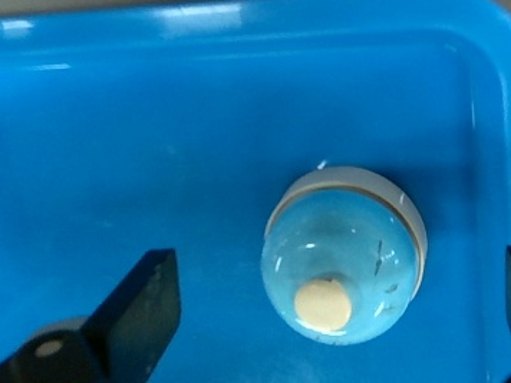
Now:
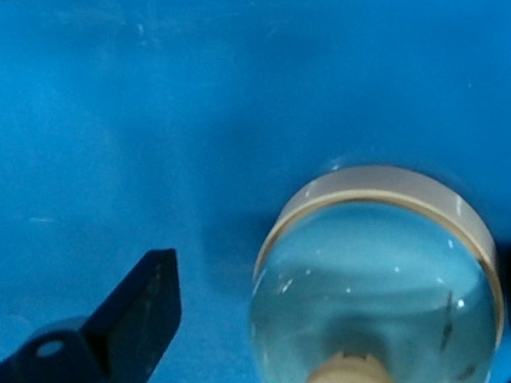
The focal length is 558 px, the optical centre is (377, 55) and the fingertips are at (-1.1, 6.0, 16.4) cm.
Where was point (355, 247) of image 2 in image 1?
[325, 216]
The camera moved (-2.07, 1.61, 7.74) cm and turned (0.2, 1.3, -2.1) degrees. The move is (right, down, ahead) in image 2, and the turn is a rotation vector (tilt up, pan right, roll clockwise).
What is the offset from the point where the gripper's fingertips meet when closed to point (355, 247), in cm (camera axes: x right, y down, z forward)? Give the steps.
In image 1: (325, 216)
Lens distortion: small
Without the rotation = (325, 216) rotated by (-0.2, -1.3, 2.1) degrees = (306, 216)
Disparity in x = 306 - 355 = -49 px
Pixels from centre = 306 - 377 = -71 px
Depth = (focal length * move right - pixels from centre * move ahead) / disparity = (558 * (-2.07) - (-71) * 7.74) / (-49) = (-1155.06 - (-549.54)) / (-49) = -605.52 / (-49) = 12.4 cm
Right of the camera = (x - centre x) * depth / focal length = (355 - 377) * 12.4 / 558 = -0.5 cm
Down from the camera = (y - centre y) * depth / focal length = (247 - 55) * 12.4 / 558 = 4.3 cm
Offset = (right, down, depth) - fingertips = (-0.5, 4.3, 12.4) - (-1.1, 6.0, 16.4) = (0.6, -1.7, -4.0) cm
Between the fingers? no
